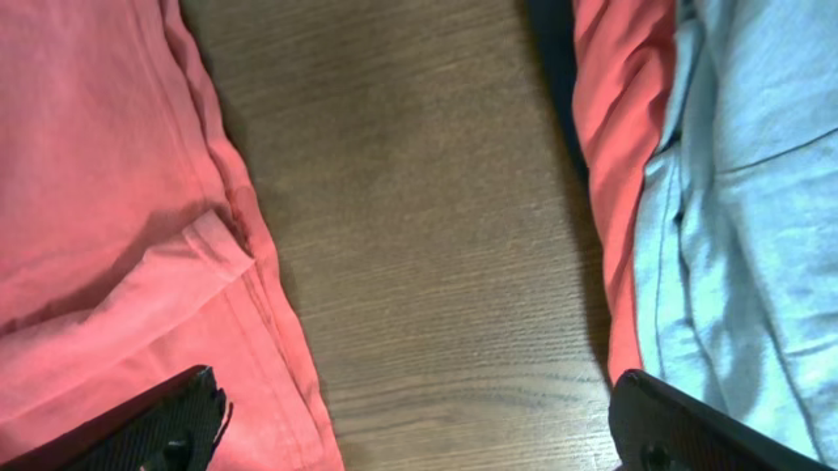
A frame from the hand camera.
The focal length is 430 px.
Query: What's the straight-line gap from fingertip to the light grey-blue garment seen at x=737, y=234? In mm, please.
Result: ~125 millimeters
